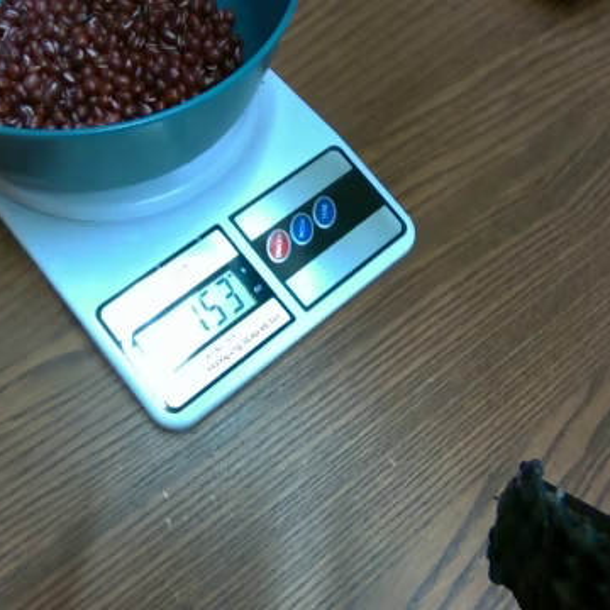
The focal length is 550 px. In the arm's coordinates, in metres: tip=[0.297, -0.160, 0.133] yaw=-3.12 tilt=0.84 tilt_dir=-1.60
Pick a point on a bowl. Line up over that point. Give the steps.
Bowl: pixel (126, 144)
Spot straight below the gripper: (223, 517)
Gap right in the picture ≈ -0.037 m
Gap up in the picture ≈ 0.111 m
Picture right, in the arm's axes = (cos(yaw), sin(yaw)) = (cos(-3.12), sin(-3.12)) = (-1.000, -0.022)
Picture up, in the arm's axes = (-sin(yaw), cos(yaw)) = (0.022, -1.000)
Move = gap right · picture right + gap up · picture up = -0.037 · (-1.000, -0.022) + 0.111 · (0.022, -1.000) = (0.039, -0.110) m
Goal = tip + move = (0.297, -0.160) + (0.039, -0.110) = (0.336, -0.270) m
Distance to move = √(0.039² + (-0.110)²) = 0.117 m
Lined up before moving (within 0.02 m)? 0.117 ≥ 0.02, so no
